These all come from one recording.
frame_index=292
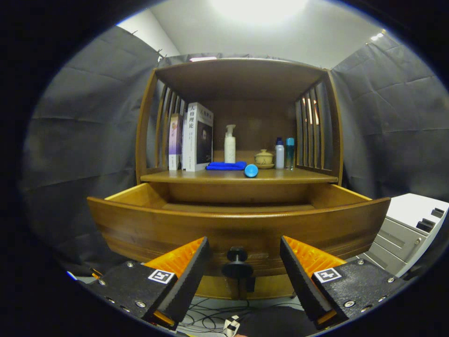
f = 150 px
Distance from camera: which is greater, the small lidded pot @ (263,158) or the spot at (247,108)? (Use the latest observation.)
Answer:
The spot at (247,108).
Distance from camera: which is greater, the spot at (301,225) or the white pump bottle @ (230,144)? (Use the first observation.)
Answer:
The white pump bottle @ (230,144).
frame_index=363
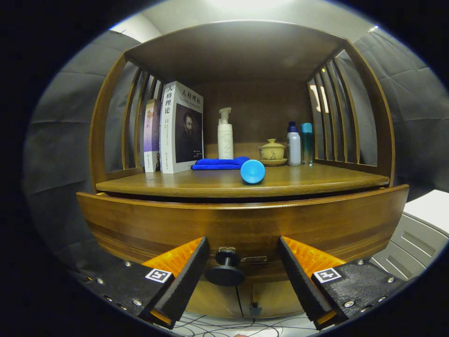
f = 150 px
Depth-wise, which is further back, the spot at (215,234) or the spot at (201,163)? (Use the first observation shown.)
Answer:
The spot at (201,163).
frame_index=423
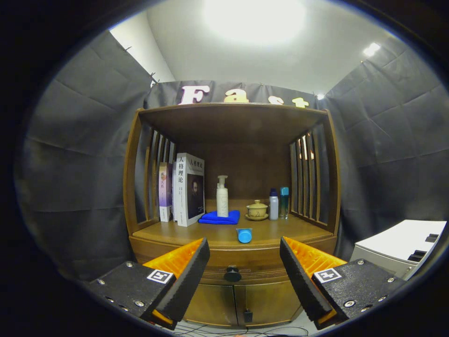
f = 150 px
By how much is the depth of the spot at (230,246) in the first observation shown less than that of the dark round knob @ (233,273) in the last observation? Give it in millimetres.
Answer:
137 millimetres.
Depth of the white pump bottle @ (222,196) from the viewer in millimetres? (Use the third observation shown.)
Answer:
659 millimetres.
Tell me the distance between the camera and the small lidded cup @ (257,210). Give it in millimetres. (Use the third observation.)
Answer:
618 millimetres.
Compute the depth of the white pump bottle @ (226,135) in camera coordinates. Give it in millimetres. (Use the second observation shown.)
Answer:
431 millimetres.
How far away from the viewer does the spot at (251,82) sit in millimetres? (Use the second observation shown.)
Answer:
503 millimetres.
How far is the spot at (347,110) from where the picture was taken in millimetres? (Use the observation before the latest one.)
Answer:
256 millimetres.
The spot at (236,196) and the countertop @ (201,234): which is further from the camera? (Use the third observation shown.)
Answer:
The spot at (236,196).
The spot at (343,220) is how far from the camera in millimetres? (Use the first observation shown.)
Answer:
156 millimetres.
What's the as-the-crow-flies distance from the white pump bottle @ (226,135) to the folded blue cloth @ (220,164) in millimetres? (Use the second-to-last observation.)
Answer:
104 millimetres.
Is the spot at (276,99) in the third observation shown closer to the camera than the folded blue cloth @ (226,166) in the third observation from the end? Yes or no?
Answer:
No.
